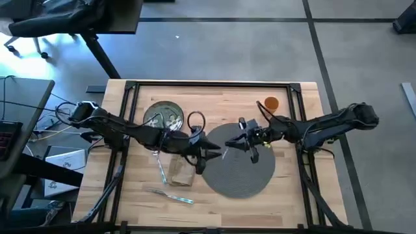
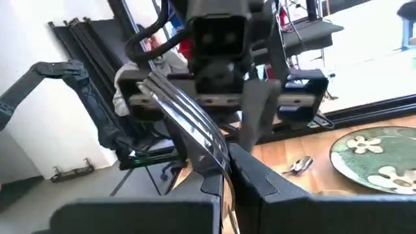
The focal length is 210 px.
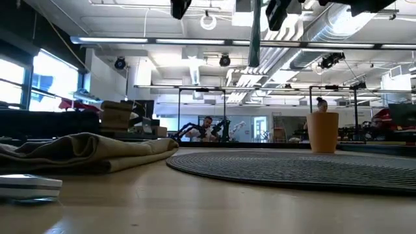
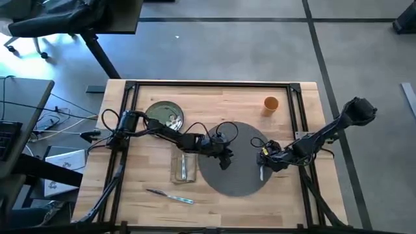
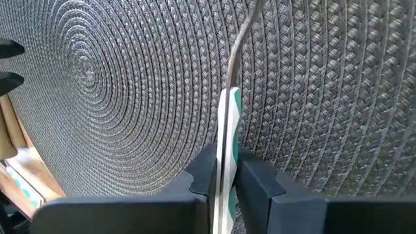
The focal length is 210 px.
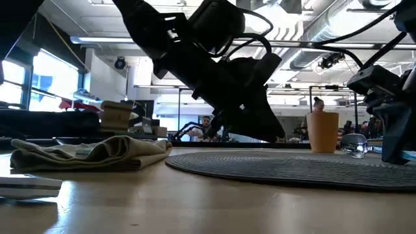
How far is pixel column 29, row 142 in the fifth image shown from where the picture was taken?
0.28 m
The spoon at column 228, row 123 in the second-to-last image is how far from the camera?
0.08 m
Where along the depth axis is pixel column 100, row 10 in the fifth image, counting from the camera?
0.13 m
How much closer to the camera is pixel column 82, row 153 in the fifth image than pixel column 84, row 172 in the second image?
2.57 m
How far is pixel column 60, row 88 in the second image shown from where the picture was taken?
2.33 m
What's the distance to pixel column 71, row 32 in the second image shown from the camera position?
2.37 m
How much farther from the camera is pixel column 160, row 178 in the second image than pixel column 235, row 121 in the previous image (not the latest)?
1.96 m
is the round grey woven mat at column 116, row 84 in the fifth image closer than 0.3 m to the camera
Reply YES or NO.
YES
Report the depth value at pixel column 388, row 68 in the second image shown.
2.51 m
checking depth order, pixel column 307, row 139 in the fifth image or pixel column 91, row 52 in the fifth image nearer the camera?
pixel column 307, row 139 in the fifth image
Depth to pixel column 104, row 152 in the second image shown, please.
2.66 m
